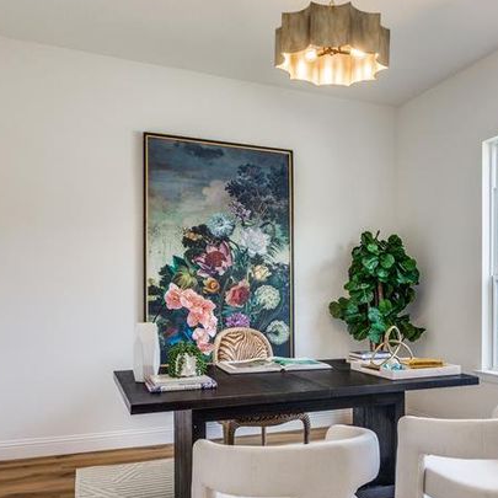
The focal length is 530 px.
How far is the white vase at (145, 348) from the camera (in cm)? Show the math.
Opposite edges: (144, 322), (143, 382)
True size ≈ 27.4 cm
Apparent size = √((144 - 143)² + (382 - 322)²) = 60 px
Depth = focal length · true size / apparent size = 530 · 27.4 / 60 = 242.0 cm
